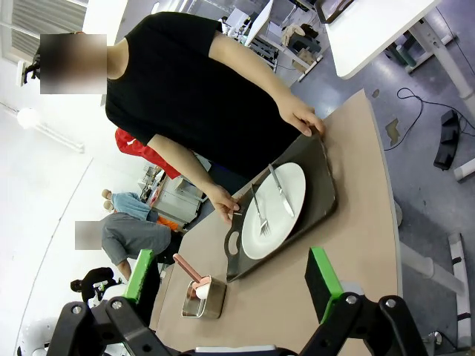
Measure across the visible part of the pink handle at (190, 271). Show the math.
Actual size: about 10.9 cm
Edge pixels: (174, 254), (200, 281)
Apparent size = sqrt((200 - 174)^2 + (281 - 254)^2) = 37 px
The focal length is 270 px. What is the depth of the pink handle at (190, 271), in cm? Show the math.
Distance = focal length * actual size / apparent size = 270 * 10.9 / 37 = 79.5 cm
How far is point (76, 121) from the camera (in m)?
4.39
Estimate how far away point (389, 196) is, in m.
0.38
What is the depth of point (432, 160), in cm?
116.8
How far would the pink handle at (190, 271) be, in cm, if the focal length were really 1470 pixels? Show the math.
Distance = focal length * actual size / apparent size = 1470 * 10.9 / 37 = 433.1 cm
